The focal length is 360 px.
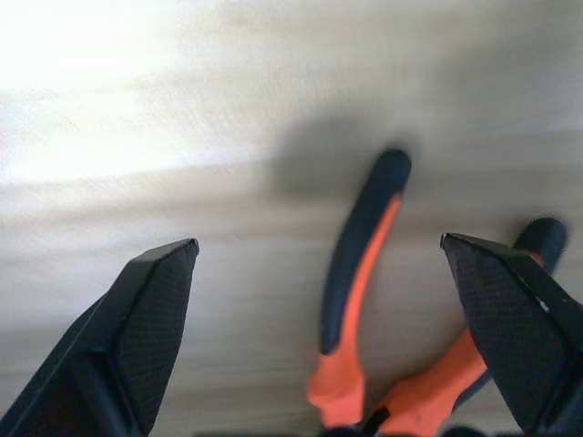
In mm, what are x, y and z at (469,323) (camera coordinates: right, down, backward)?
(46, 27, -90)

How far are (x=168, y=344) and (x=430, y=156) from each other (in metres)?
0.109

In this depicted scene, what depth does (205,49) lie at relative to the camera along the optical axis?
0.128 m

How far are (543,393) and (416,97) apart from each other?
99 millimetres

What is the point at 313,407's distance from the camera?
0.156 m

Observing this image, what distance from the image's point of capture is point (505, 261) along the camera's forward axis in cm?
7.7

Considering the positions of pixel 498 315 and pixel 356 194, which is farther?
pixel 356 194

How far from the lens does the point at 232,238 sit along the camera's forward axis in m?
0.142

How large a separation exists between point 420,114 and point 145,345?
0.381ft

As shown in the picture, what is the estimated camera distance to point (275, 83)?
0.427 feet

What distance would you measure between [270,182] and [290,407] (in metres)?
0.098

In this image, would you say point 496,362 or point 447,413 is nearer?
point 496,362

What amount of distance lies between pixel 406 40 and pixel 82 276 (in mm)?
154

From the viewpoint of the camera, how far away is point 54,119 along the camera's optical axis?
135mm

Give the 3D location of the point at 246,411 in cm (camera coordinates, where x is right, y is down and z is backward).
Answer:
(-1.8, 8.4, -15.5)

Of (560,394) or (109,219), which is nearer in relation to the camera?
(560,394)

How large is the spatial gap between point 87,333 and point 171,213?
84mm

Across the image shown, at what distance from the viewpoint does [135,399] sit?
0.065 meters

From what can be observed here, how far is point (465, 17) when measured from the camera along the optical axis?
12.3cm

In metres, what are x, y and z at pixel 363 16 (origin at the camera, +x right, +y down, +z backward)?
(0.027, -0.070, -0.124)

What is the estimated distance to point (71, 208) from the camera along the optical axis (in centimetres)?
14.2
